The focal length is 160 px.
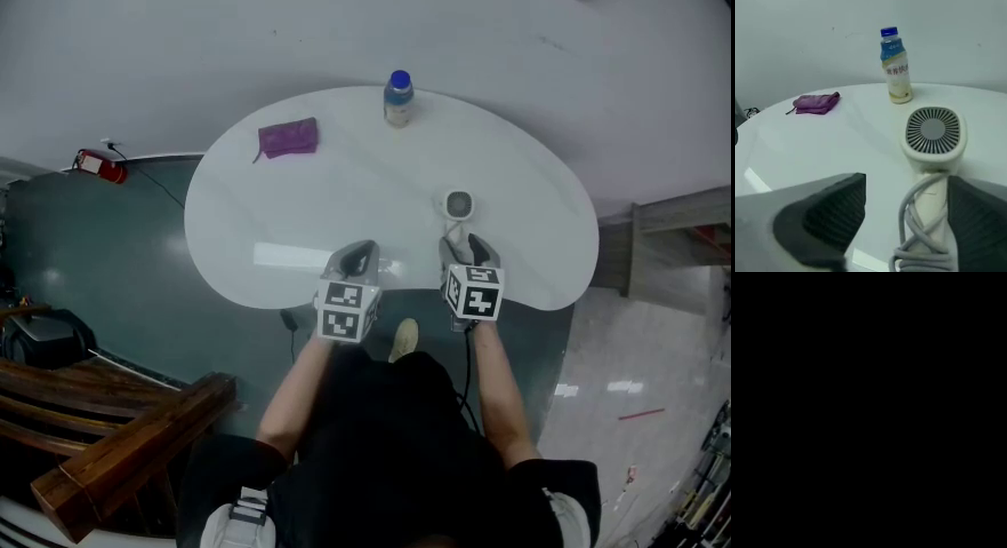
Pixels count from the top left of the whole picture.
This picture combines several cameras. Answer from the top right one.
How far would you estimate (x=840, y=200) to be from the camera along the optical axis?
0.085m

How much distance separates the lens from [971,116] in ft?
1.048

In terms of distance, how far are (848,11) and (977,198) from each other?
0.612 metres

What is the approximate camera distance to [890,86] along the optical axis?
40.4cm

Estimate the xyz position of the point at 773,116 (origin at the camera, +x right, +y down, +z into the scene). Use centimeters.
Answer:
(-36.6, -5.8, 58.2)

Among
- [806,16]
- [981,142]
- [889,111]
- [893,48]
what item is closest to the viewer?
[981,142]

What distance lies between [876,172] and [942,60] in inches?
14.28

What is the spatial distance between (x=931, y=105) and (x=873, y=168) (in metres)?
0.178

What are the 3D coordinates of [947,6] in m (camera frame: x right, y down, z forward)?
(0.188, -0.331, 0.292)

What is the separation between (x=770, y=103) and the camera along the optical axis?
1.379 m

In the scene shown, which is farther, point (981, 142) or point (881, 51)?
point (881, 51)

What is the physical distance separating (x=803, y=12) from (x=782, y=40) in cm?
27.7

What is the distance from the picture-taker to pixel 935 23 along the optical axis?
34.4cm

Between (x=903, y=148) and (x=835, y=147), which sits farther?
(x=835, y=147)

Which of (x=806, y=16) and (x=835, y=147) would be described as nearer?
(x=835, y=147)

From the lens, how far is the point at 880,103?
18.04 inches

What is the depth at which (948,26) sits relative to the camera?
12.92 inches

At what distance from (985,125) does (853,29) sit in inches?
20.30

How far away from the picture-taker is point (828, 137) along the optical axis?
409 millimetres

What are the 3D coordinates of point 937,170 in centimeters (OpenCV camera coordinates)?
(6.5, 3.7, 15.7)

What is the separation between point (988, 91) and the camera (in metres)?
0.364

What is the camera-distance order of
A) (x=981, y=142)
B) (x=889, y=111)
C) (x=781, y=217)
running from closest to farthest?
(x=781, y=217) → (x=981, y=142) → (x=889, y=111)

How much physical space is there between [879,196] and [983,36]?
44.5 centimetres
